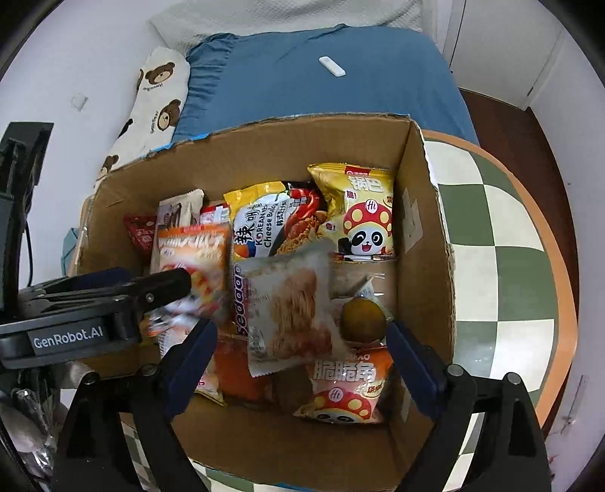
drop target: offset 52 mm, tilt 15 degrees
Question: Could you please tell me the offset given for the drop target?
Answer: 52 mm

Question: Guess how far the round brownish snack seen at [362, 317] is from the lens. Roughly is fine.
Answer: 7 in

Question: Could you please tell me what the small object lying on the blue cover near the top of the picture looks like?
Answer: A small white oblong object

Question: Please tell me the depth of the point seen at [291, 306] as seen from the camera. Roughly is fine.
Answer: 7 in

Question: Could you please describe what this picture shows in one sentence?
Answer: A robot's dark gripper arms reach over an open cardboard box of packaged snacks on a round green and white checkered table, with a blue-covered bed behind it.

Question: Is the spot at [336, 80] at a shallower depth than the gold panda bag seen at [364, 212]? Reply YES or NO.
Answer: NO

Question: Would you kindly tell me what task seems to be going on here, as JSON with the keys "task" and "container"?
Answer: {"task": "handling packaged snacks, either picking or packing them", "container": "cardboard box"}

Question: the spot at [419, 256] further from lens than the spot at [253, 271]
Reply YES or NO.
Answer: NO

